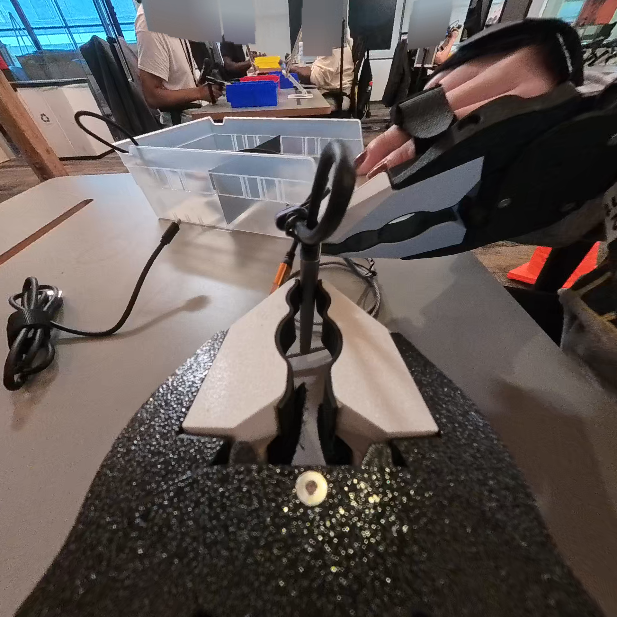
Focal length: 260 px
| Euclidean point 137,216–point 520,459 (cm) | 53 |
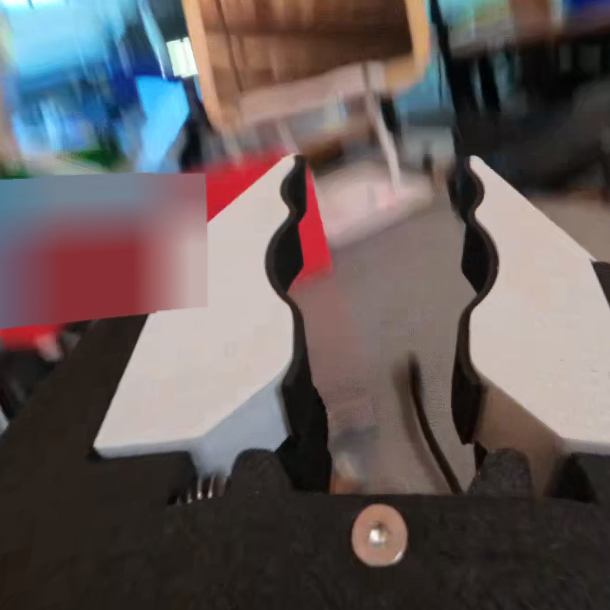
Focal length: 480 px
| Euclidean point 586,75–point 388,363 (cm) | 248 |
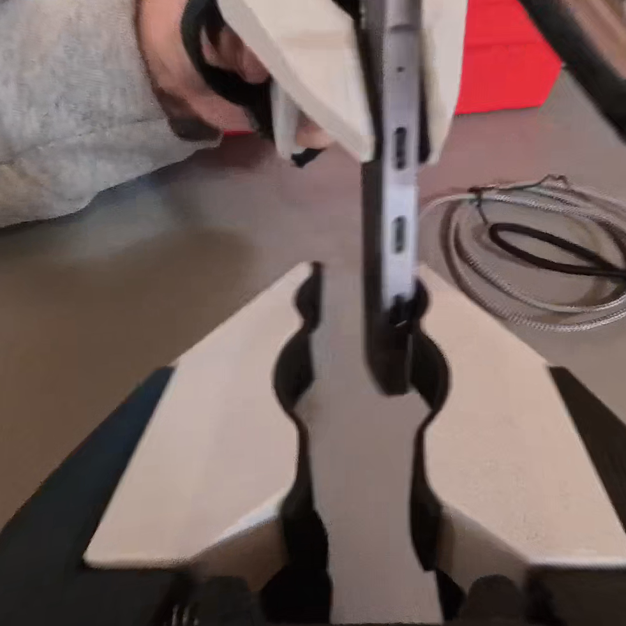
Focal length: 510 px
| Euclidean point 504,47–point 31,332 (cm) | 32 |
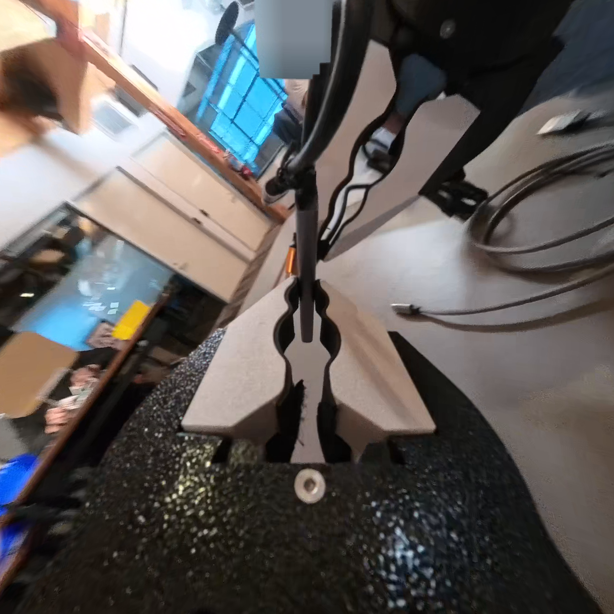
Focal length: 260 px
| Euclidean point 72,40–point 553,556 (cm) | 453 |
